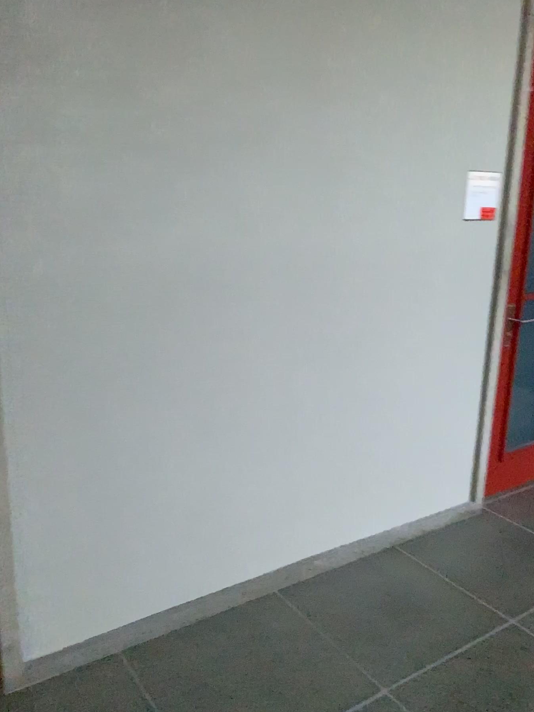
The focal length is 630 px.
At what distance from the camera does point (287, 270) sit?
2379 mm

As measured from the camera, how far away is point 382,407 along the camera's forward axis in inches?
112

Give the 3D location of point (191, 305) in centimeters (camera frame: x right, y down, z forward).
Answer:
(-26, -17, 218)

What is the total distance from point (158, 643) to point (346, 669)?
67 centimetres

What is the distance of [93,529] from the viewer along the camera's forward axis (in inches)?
85.0

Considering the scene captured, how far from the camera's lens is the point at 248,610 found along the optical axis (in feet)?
8.20

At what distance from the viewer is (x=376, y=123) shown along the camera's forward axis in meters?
2.46

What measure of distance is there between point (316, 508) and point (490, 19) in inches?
86.9

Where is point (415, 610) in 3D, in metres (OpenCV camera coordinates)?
(0.59, 1.00, 2.53)

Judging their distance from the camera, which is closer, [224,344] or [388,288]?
[224,344]

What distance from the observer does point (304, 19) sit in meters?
2.18

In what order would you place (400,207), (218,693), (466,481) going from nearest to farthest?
(218,693) < (400,207) < (466,481)

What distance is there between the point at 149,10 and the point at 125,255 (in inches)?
28.7

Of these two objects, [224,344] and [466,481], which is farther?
[466,481]

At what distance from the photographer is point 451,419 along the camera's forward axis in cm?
313

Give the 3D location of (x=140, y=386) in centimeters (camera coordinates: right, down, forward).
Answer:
(-43, 10, 214)

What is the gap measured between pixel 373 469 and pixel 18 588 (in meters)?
1.56

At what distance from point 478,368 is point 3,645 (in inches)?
93.0

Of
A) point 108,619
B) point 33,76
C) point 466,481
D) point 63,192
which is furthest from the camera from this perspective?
point 466,481

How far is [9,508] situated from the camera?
197 cm

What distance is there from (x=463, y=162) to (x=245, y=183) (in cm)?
113

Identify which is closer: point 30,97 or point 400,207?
point 30,97

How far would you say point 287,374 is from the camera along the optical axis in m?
2.49
